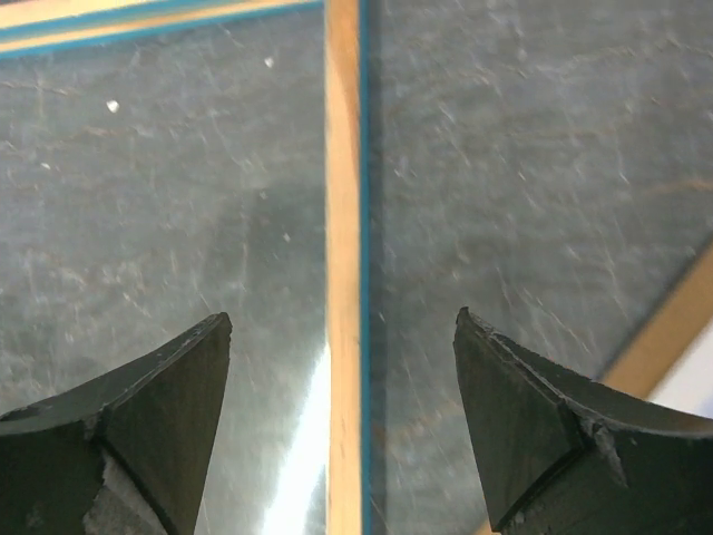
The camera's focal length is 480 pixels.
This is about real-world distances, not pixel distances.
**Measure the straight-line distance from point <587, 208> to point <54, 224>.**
Straight line: 286 millimetres.

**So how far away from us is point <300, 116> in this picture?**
Roughly 251 millimetres.

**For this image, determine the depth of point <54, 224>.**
About 276 millimetres from the camera.

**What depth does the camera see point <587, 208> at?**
Depth: 217 millimetres.

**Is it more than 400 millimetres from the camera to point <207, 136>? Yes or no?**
no

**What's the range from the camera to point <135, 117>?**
It's roughly 272 millimetres from the lens.

